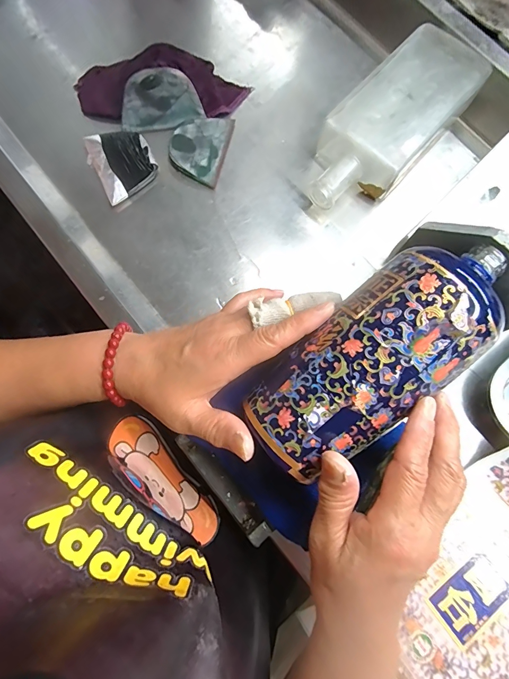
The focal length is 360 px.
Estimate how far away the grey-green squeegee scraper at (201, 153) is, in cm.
38.5
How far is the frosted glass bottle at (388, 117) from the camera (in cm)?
37.6
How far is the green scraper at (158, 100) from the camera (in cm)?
38.3
